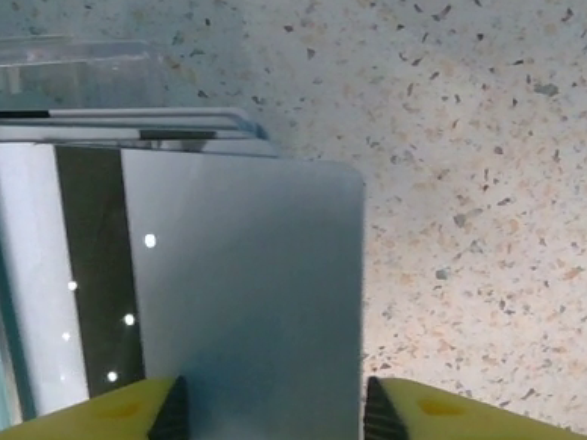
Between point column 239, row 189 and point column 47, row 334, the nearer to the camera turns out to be point column 239, row 189.
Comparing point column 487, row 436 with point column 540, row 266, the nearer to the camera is point column 487, row 436.
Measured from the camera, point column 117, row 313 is 9.9 cm away.
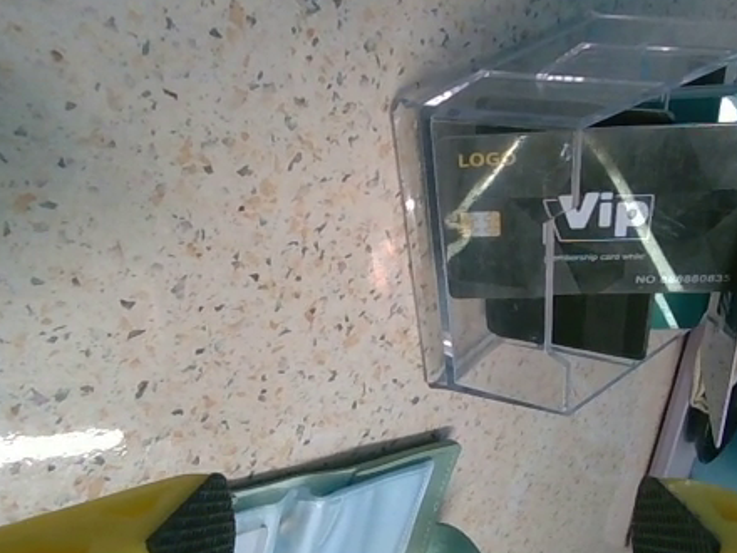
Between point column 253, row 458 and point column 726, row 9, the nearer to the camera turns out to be point column 253, row 458.
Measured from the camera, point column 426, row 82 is 17.6 cm away.
